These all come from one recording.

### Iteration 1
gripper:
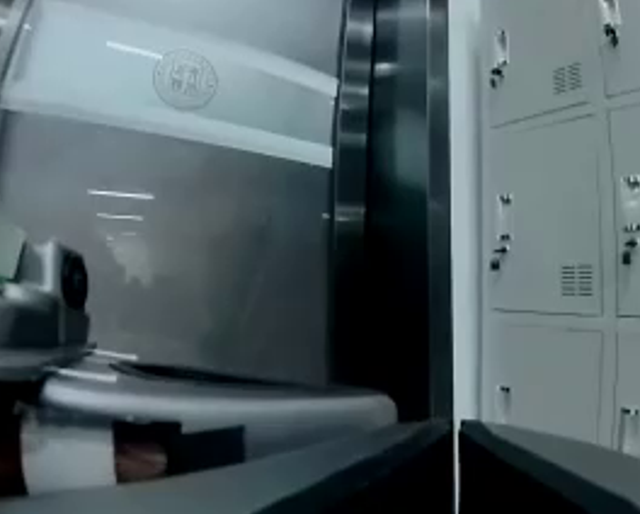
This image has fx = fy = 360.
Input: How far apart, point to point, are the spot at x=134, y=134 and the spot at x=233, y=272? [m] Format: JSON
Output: {"estimate_m": 0.317}
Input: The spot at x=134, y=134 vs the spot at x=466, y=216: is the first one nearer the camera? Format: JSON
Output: {"estimate": true}
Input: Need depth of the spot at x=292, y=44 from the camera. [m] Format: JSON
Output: {"estimate_m": 0.830}
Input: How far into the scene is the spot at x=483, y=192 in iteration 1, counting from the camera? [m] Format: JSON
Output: {"estimate_m": 0.792}

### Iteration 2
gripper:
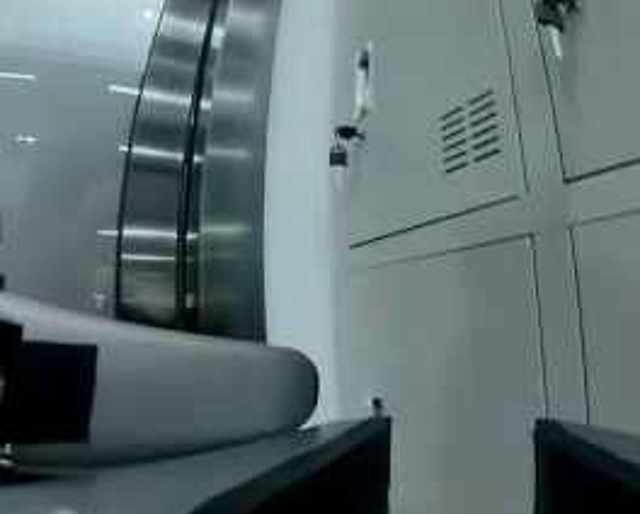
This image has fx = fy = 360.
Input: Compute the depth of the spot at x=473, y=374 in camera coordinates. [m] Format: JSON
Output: {"estimate_m": 0.269}
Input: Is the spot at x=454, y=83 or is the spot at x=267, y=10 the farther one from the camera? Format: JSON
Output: {"estimate": "spot at x=267, y=10"}

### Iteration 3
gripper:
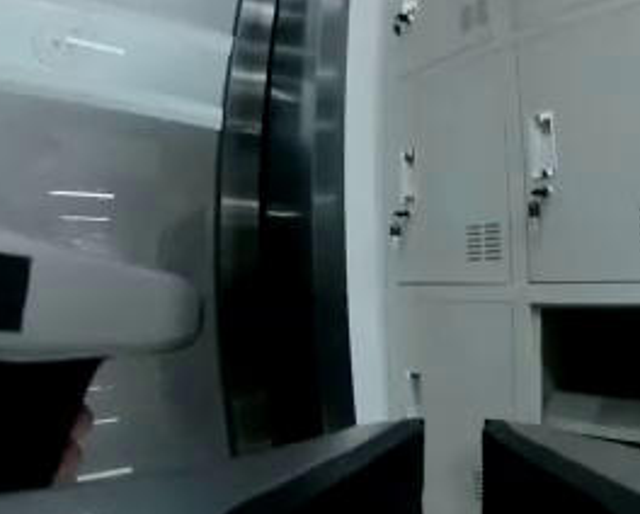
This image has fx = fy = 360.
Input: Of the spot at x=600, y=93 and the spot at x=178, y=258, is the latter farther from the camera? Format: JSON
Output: {"estimate": true}
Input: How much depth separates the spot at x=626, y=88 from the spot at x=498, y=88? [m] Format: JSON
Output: {"estimate_m": 0.182}
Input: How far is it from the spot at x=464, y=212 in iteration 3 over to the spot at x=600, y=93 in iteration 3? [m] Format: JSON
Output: {"estimate_m": 0.297}
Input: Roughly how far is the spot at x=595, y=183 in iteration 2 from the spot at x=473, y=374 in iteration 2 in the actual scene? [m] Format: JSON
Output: {"estimate_m": 0.177}
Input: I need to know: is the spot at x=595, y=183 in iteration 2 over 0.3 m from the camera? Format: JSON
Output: {"estimate": false}
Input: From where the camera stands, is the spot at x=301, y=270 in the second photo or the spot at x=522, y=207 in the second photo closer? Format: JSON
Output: {"estimate": "spot at x=522, y=207 in the second photo"}
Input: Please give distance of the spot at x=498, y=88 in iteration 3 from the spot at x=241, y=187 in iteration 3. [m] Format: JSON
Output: {"estimate_m": 0.563}
